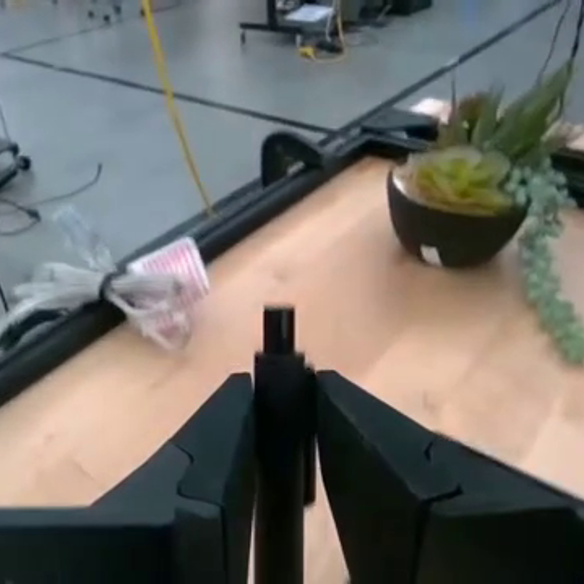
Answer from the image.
### I'd like the distance from the camera to the black pen seen at (278, 425).
Close to 4.1 inches.

